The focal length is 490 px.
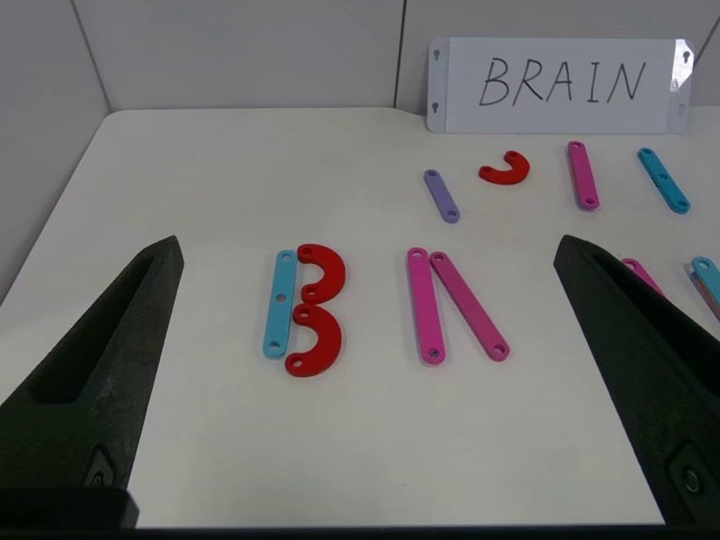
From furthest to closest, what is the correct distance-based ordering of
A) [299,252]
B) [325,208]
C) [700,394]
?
[325,208] → [299,252] → [700,394]

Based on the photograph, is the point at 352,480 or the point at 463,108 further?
the point at 463,108

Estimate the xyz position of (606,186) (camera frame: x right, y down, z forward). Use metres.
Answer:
(0.274, -0.094, 0.553)

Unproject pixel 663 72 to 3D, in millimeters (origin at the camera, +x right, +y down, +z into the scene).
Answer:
(384, -251, 629)

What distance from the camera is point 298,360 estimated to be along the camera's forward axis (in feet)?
1.287

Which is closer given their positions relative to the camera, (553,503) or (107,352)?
(107,352)

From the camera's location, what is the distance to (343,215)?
509mm

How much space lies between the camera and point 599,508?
1.084ft

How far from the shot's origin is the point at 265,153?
58.2 centimetres

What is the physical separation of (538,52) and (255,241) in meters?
0.432

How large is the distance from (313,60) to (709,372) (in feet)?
2.038

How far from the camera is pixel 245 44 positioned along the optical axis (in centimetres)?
60.1

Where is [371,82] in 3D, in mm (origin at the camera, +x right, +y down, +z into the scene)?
(14, -252, 646)

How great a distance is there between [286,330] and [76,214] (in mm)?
289

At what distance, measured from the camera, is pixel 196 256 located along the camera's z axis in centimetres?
46.7

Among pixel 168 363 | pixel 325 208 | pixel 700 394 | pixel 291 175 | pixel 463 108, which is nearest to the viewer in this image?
pixel 700 394

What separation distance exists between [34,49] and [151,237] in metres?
0.235

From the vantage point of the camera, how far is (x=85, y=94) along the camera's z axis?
23.08 inches

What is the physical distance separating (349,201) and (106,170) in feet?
0.972

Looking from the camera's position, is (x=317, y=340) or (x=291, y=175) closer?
(x=317, y=340)

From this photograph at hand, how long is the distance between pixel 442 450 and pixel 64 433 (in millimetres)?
321

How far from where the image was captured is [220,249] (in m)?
0.474

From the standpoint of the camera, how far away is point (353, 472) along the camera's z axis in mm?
339
